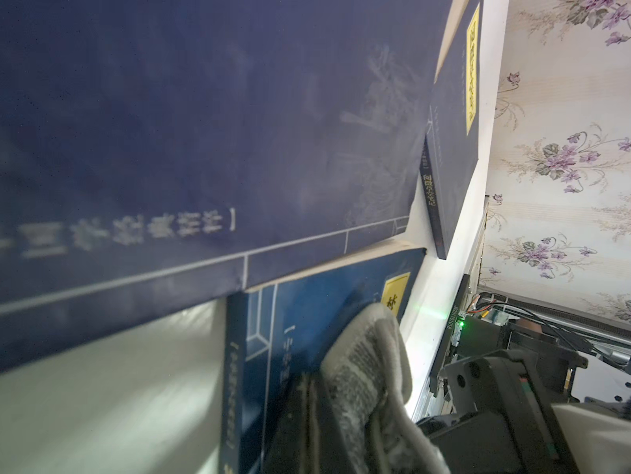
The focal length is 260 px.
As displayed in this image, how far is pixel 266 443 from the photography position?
0.09 metres

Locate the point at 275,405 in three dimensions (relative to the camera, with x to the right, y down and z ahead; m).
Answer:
(-0.013, 0.051, 0.086)

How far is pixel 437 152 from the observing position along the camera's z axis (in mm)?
173

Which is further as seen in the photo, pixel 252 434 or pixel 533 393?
pixel 533 393

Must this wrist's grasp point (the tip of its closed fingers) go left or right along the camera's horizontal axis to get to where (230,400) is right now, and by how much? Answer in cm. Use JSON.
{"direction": "left", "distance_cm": 2.1}

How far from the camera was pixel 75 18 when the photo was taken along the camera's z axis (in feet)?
0.11

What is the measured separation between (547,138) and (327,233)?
25.81 inches

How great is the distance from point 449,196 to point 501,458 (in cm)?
16.9

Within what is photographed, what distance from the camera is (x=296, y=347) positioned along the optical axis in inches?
3.39

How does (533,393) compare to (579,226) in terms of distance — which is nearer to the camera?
(533,393)

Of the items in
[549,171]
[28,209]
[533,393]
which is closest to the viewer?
[28,209]

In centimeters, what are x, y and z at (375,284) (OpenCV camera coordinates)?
(2.6, 2.0, 11.9)

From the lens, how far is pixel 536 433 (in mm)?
135

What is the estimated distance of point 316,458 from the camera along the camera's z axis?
0.06 meters

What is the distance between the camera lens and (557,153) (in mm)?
528

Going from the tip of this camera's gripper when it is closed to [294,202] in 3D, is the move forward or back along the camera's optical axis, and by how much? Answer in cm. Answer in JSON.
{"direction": "back", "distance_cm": 2.9}

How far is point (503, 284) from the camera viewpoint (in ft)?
2.47

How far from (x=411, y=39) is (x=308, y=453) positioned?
0.419 feet

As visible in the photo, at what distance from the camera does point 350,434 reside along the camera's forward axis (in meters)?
0.09

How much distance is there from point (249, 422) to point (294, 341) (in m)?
0.02

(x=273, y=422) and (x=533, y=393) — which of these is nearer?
(x=273, y=422)

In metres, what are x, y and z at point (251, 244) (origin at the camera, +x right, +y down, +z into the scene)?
(-0.015, 0.002, 0.060)

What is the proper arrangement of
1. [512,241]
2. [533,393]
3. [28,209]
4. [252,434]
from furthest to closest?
[512,241] → [533,393] → [252,434] → [28,209]

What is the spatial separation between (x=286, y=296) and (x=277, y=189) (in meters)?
0.03

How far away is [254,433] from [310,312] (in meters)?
0.04

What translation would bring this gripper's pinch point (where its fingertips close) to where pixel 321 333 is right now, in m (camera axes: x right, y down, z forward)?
(0.004, -0.017, 0.000)

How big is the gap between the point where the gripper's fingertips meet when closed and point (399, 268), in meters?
0.07
